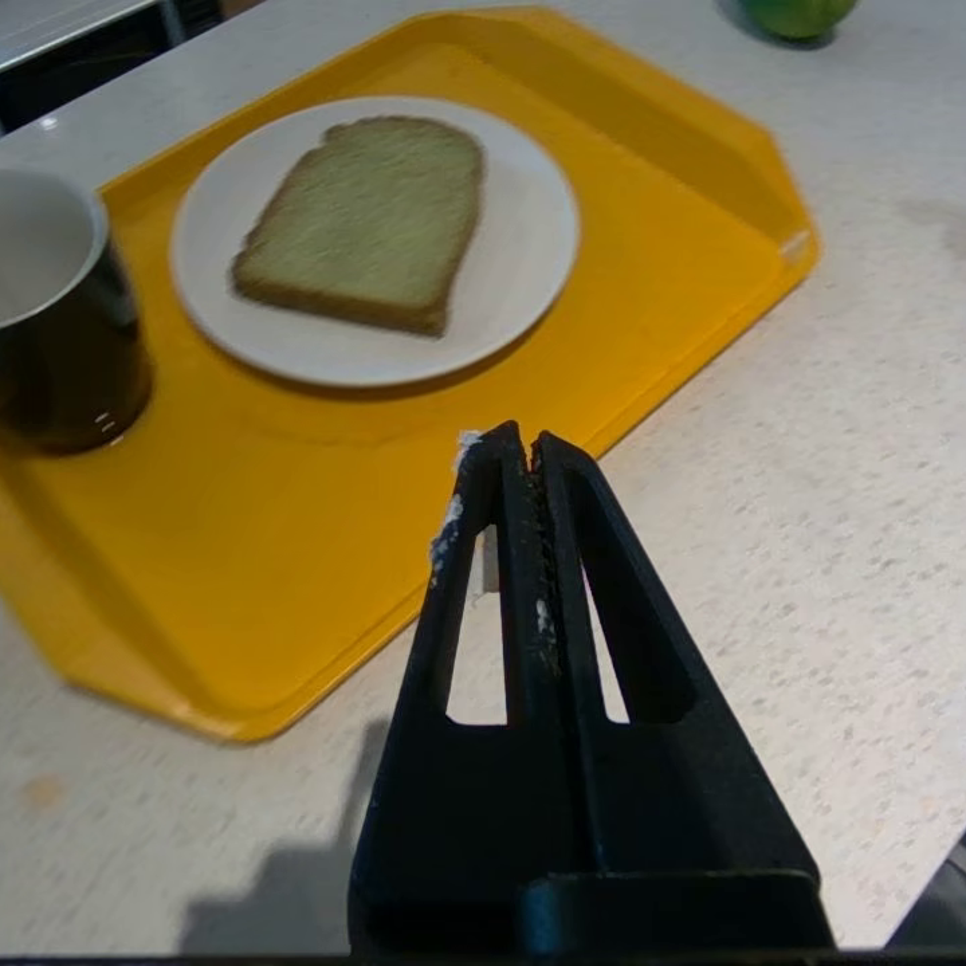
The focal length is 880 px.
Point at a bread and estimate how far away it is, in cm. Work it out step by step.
Location: (358, 239)
Edge pixels: (273, 197), (470, 236)
Size in pixels = sqrt((470 - 273)^2 + (236 - 197)^2) = 201 px
Actual size ≈ 10.1 cm
Depth = focal length * actual size / size in pixels = 880 * 10.1 / 201 = 44.2 cm
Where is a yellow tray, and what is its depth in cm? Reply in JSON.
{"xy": [204, 554], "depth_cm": 36.8}
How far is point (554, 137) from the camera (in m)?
0.507
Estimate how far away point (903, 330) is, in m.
0.428
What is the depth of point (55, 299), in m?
0.323
